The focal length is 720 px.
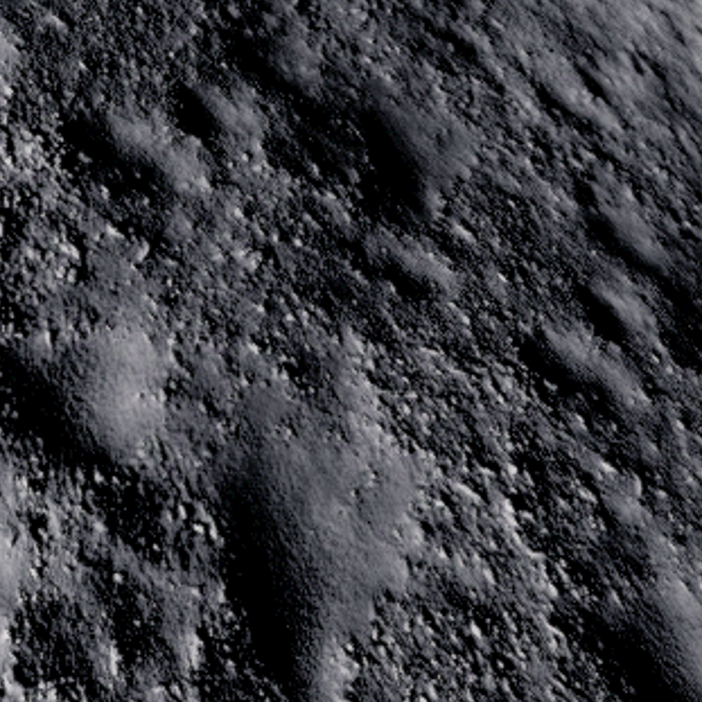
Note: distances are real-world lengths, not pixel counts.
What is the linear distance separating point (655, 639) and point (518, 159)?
15.6 feet

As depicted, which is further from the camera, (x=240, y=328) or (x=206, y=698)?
(x=240, y=328)

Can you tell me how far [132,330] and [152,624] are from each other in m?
1.78

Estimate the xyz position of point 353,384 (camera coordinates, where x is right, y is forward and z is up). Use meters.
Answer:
(0.00, 5.34, -0.21)

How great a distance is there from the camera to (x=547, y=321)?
652cm

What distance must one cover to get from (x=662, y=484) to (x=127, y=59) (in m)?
5.65

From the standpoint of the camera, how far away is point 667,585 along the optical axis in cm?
549

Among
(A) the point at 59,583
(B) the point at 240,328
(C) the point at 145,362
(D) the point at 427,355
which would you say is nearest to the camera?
(A) the point at 59,583

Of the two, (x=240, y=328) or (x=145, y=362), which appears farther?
(x=240, y=328)

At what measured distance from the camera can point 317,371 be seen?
17.2ft

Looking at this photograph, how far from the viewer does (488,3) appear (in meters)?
9.45

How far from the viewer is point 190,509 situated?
4356mm

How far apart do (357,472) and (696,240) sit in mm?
5528

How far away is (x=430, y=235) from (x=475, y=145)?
1699 mm

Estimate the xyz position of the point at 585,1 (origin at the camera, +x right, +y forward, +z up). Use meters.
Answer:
(3.61, 10.79, 5.43)

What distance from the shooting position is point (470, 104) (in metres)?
8.02

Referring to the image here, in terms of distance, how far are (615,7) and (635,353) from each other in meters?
7.11

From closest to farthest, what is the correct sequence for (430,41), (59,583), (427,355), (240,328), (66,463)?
(59,583) → (66,463) → (240,328) → (427,355) → (430,41)

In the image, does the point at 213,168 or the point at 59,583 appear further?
the point at 213,168

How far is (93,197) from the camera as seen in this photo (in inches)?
201

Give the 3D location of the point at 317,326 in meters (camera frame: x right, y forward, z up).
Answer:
(-0.27, 5.46, 0.22)

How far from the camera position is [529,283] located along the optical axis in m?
6.71

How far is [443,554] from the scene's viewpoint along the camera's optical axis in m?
4.93
